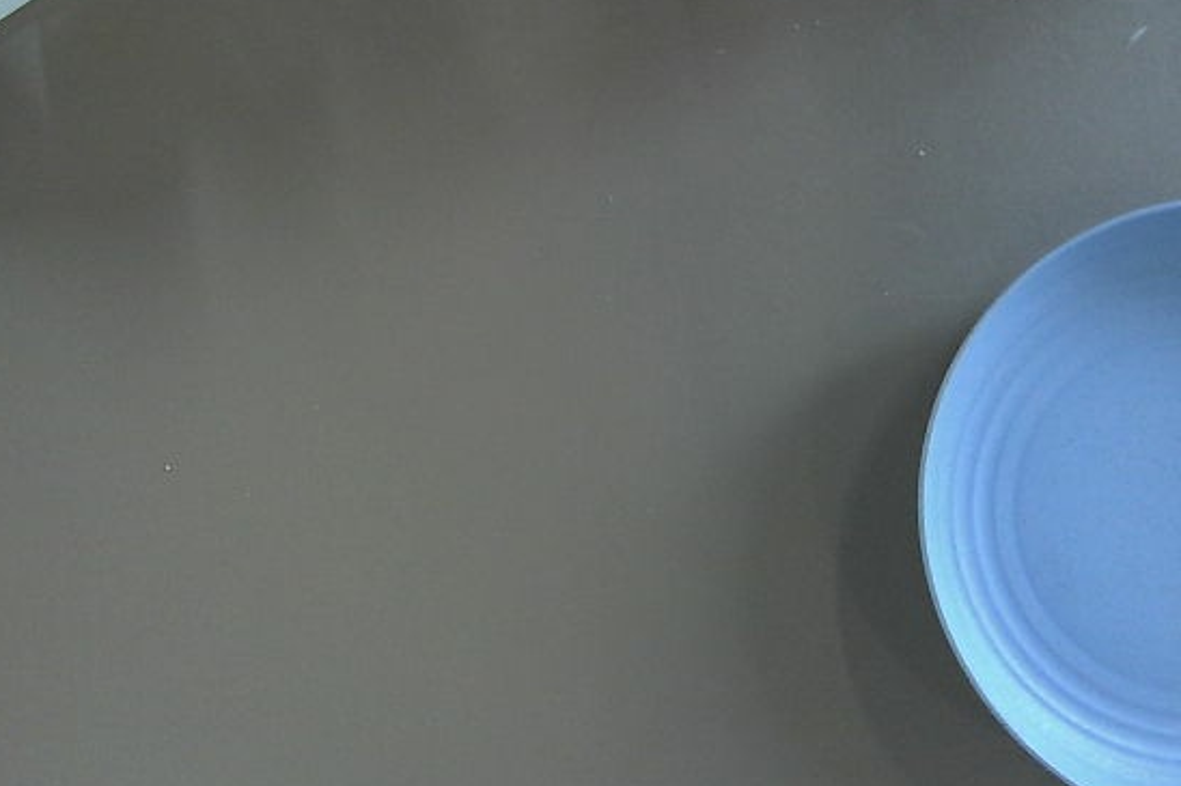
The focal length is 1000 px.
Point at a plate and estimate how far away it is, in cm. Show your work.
Position in the image: (1054, 433)
Endpoints: (1050, 255), (1050, 767)
Span in the image = 767 − 255 = 512 px
Physical span ≈ 17.9 cm
Distance from the camera = focal length × physical span ÷ span in the image = 1000 × 17.9 ÷ 512 = 35.0 cm
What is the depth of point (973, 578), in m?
0.36
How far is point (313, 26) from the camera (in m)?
0.41
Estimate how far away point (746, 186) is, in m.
0.39
